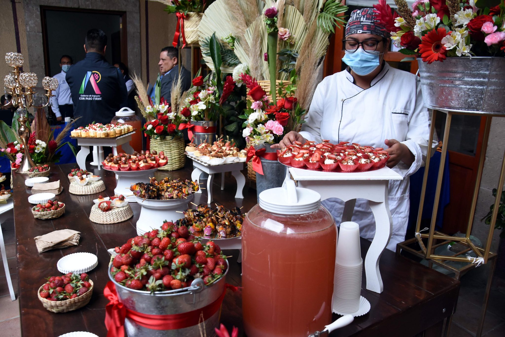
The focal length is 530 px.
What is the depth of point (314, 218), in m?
1.440
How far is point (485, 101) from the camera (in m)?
1.651
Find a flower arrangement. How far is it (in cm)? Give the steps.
Location: (270, 113)
Opposite edges: (253, 144), (293, 69)
Apparent span = sqrt((293 - 253)**2 + (144 - 69)**2) = 85 px
Real span ~ 38.4 cm
Depth = focal length * real span / apparent span = 530 * 38.4 / 85 = 239.4 cm
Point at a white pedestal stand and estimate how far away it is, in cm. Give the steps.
Location: (350, 195)
Opposite edges: (337, 173), (383, 288)
Apparent span = sqrt((383 - 337)**2 + (288 - 173)**2) = 124 px
Real span ~ 40.3 cm
Depth = focal length * real span / apparent span = 530 * 40.3 / 124 = 172.2 cm
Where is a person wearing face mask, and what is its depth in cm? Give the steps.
Location: (371, 117)
Opposite edges: (355, 10), (389, 248)
Apparent span = sqrt((389 - 355)**2 + (248 - 10)**2) = 240 px
Real span ~ 106.1 cm
Depth = focal length * real span / apparent span = 530 * 106.1 / 240 = 234.3 cm
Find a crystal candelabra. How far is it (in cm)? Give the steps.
Location: (25, 100)
Opposite edges: (19, 53), (27, 171)
Apparent span = sqrt((27 - 19)**2 + (171 - 53)**2) = 118 px
Real span ~ 72.4 cm
Depth = focal length * real span / apparent span = 530 * 72.4 / 118 = 325.2 cm
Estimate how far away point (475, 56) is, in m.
1.634
